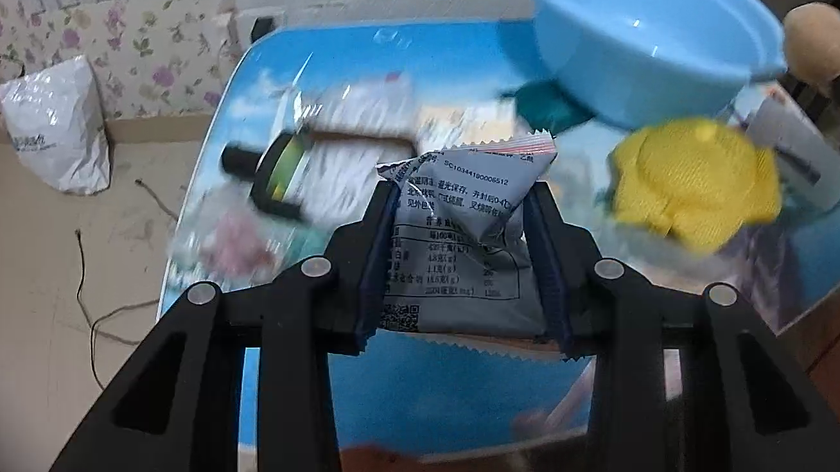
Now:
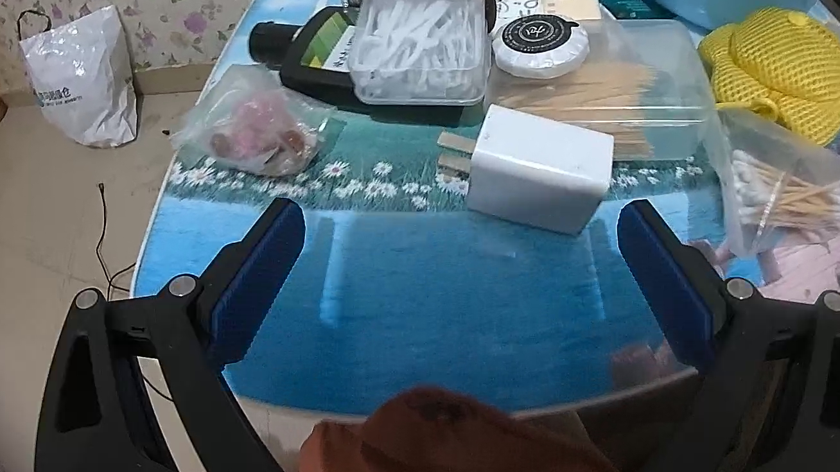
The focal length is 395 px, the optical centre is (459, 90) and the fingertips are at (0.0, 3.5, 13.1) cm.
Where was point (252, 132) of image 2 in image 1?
[232, 250]
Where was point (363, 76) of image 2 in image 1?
[315, 217]
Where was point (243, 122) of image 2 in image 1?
[224, 240]
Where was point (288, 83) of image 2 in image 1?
[257, 204]
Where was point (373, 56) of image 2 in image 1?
[322, 201]
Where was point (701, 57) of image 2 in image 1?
[610, 166]
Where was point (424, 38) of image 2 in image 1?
[361, 186]
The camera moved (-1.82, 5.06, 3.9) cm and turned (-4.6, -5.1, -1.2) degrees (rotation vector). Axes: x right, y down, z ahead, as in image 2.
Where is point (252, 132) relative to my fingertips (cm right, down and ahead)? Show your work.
Same point in image 1: (232, 250)
Lens distortion: too large to triangulate
Depth: about 14.9 cm
Right of the camera: about -8.7 cm
Down from the camera: about 1.8 cm
From the fingertips = (right, down, depth) - fingertips = (-8.7, 1.8, 14.9) - (0.0, 3.5, 13.1) = (-8.7, -1.7, 1.8) cm
Is that point where the fingertips would close? no
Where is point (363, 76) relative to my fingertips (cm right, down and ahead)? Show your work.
Same point in image 1: (315, 217)
Lens distortion: too large to triangulate
Depth: about 14.6 cm
Right of the camera = (x - centre x) * depth / focal length = (363 - 459) * 14.6 / 395 = -3.5 cm
Down from the camera = (y - centre y) * depth / focal length = (76 - 90) * 14.6 / 395 = -0.5 cm
From the fingertips = (right, down, depth) - fingertips = (-3.5, -0.5, 14.6) - (0.0, 3.5, 13.1) = (-3.5, -4.0, 1.5) cm
Is that point where the fingertips would close? no
